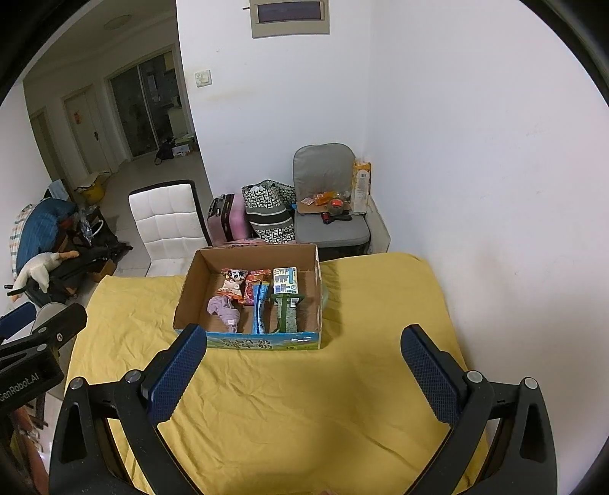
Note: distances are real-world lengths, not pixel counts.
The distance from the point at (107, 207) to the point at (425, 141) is 3148 millimeters.
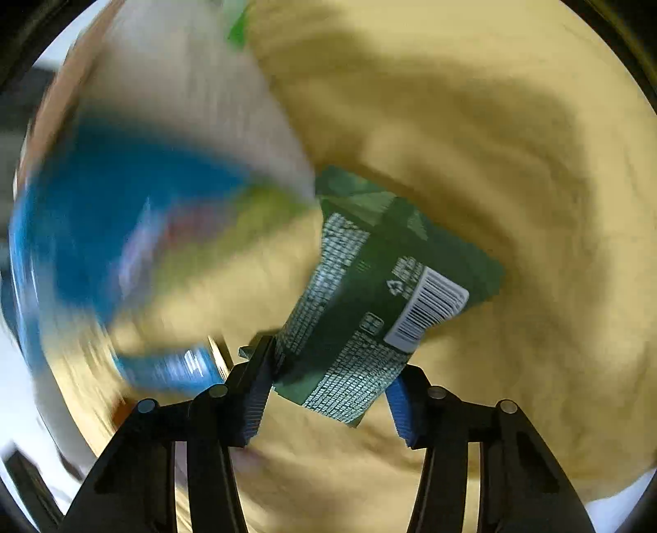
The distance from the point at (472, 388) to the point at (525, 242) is 74 millimeters.
